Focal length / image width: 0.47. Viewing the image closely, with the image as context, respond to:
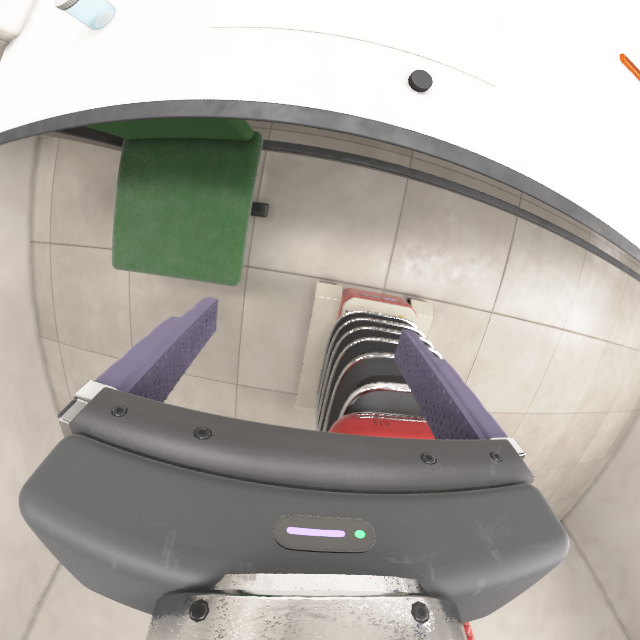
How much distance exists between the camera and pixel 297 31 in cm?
30.2

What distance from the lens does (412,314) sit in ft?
3.70

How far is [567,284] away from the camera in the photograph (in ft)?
4.34

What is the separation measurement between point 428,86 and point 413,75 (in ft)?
0.09

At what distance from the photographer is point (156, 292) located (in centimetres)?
129.2

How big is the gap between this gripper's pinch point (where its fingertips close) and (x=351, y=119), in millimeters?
317

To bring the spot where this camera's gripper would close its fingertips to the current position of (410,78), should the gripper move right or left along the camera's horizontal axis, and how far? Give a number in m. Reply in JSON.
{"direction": "right", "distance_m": 0.136}

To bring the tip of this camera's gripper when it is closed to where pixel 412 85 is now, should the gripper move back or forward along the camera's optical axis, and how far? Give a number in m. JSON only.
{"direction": "forward", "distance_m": 0.121}

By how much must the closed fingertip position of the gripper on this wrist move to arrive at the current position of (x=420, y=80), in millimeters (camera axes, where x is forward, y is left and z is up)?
(111, -150, 346)

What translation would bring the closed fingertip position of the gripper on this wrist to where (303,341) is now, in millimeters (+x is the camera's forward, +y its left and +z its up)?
(1185, 68, -92)

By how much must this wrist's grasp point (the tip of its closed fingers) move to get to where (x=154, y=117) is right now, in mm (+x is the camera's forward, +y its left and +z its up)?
(125, 238, 307)

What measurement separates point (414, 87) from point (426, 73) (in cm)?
3.1

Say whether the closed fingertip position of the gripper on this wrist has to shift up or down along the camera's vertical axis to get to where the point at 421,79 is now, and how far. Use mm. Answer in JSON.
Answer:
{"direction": "up", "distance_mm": 348}

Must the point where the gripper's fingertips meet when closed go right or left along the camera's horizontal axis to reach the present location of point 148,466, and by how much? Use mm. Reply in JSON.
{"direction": "left", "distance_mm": 28}

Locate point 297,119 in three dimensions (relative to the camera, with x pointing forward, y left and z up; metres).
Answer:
(0.348, 0.030, 0.271)

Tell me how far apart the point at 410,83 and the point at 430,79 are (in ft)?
0.10

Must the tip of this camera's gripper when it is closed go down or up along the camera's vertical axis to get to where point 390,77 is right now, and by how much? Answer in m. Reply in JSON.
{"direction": "up", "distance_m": 0.356}

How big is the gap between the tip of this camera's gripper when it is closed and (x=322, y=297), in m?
0.96

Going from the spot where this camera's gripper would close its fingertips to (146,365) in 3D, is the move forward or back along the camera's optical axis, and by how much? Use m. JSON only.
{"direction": "back", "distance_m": 0.102}

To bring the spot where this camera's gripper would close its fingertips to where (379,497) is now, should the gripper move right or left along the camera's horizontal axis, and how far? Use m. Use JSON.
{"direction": "right", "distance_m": 0.021}
